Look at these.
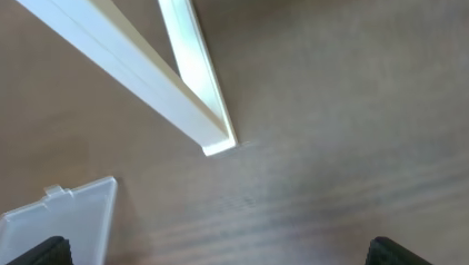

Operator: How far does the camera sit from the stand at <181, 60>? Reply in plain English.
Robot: The stand at <181, 60> appears at a camera distance of 28.8 centimeters.
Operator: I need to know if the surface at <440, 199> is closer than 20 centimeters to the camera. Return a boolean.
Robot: false
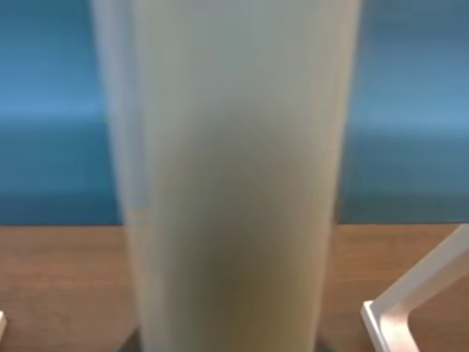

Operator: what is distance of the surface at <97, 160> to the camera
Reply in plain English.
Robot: The distance from the camera to the surface at <97, 160> is 6.6 centimeters.
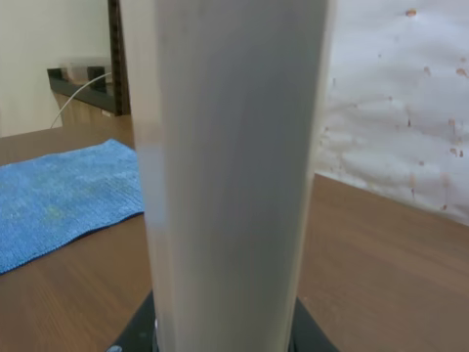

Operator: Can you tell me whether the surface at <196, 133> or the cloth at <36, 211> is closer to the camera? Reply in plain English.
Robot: Out of the surface at <196, 133> and the cloth at <36, 211>, closest to the camera is the surface at <196, 133>.
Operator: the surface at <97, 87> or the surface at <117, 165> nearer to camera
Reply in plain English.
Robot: From the camera's viewpoint, the closer of the surface at <97, 87> and the surface at <117, 165> is the surface at <117, 165>.
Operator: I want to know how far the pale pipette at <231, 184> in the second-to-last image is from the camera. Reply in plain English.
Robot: The image puts the pale pipette at <231, 184> in the second-to-last image at a depth of 5.1 centimeters.
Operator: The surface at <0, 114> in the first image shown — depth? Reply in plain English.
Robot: Measured from the camera, the surface at <0, 114> in the first image shown is 35.1 centimeters away.
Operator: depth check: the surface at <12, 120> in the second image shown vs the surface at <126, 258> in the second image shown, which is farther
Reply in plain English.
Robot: When the surface at <12, 120> in the second image shown and the surface at <126, 258> in the second image shown are compared by camera distance, the farther is the surface at <126, 258> in the second image shown.
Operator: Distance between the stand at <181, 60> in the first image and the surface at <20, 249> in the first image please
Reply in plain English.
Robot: A string stretched from the stand at <181, 60> in the first image to the surface at <20, 249> in the first image would measure 21.6 centimeters.
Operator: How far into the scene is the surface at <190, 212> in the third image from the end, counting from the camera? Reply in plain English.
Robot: Looking through the camera, the surface at <190, 212> in the third image from the end is about 28.3 centimeters away.
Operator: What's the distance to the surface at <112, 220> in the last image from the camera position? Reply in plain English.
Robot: The distance from the camera to the surface at <112, 220> in the last image is 40.0 centimeters.
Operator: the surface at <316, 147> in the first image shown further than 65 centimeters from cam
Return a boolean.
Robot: false
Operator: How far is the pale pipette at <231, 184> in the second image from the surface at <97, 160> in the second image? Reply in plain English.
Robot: The 3D distance between the pale pipette at <231, 184> in the second image and the surface at <97, 160> in the second image comes to 2.7 centimeters.
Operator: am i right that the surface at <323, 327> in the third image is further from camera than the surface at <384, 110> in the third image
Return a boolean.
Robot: false
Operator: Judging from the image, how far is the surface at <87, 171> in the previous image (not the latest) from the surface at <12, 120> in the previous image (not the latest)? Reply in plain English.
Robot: The straight-line distance between the surface at <87, 171> in the previous image (not the latest) and the surface at <12, 120> in the previous image (not the latest) is 1.5 centimeters.
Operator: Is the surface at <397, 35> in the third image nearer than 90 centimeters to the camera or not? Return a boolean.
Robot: true
